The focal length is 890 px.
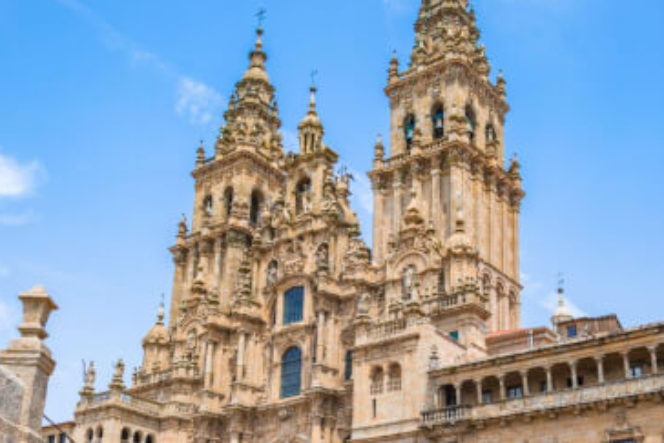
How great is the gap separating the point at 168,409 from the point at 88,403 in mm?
4509

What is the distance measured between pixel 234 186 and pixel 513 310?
23.4 metres

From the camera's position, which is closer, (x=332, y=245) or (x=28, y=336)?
(x=28, y=336)

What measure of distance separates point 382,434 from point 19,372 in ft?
87.8

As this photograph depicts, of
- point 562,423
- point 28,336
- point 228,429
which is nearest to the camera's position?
point 28,336

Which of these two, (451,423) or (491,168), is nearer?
(451,423)

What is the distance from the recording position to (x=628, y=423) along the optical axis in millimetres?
30890

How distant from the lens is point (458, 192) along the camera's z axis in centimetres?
4916

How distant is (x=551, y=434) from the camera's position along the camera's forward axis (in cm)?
3256

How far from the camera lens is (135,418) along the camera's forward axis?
51.2 m

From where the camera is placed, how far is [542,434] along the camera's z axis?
32788mm

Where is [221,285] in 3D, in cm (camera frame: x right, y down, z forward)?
(-740, 431, 6000)

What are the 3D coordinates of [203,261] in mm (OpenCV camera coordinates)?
(-8904, 2805, 62048)

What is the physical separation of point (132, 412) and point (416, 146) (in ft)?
73.7

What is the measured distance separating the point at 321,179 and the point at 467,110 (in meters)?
10.4

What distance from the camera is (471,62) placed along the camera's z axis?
180ft

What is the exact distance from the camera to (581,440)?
31822 mm

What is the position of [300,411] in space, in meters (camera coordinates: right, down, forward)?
(-1.72, 10.23, 47.58)

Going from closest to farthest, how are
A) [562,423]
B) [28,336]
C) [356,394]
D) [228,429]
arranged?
[28,336]
[562,423]
[356,394]
[228,429]

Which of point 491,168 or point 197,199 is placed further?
point 197,199

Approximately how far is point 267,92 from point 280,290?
24.5 m

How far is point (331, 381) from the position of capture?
152 ft

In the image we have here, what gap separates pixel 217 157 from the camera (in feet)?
216
